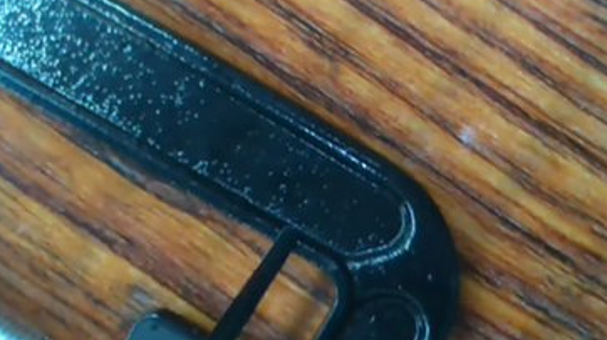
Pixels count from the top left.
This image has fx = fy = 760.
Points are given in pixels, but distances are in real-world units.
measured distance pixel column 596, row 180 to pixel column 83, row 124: 17.2 centimetres
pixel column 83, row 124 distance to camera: 25.9 centimetres
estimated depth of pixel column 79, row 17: 26.7 centimetres
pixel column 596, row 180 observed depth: 24.8 centimetres
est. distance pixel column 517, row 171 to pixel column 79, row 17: 15.7 centimetres
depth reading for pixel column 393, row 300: 25.3 centimetres
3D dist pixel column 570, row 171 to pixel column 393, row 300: 7.5 centimetres
